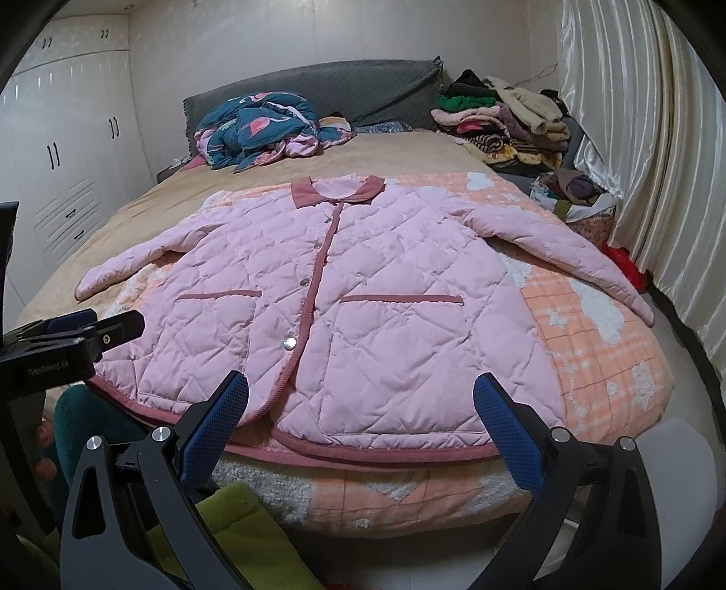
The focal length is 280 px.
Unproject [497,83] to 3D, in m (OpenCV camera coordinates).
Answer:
(1.015, -1.595, 1.423)

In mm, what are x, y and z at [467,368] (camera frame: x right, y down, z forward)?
(100, 68, 246)

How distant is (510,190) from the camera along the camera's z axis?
71.8 centimetres

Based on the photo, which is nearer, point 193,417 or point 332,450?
point 193,417

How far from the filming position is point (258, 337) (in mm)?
296

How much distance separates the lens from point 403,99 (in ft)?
5.71

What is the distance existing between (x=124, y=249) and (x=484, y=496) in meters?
1.04

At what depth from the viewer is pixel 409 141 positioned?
1.39 metres

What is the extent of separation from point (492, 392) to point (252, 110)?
166.3 cm

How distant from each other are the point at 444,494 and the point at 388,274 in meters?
0.27

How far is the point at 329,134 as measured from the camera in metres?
1.40

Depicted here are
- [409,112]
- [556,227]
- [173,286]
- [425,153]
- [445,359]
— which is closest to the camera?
[445,359]

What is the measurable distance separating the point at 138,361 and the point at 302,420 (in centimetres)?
24.8

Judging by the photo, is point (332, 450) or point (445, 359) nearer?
point (332, 450)

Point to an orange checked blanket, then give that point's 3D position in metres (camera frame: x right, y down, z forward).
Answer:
(590,354), at (0.297, 0.074, 0.265)

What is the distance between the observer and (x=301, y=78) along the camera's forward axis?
1664mm

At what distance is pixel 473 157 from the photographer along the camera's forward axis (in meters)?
1.07

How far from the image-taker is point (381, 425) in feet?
0.71
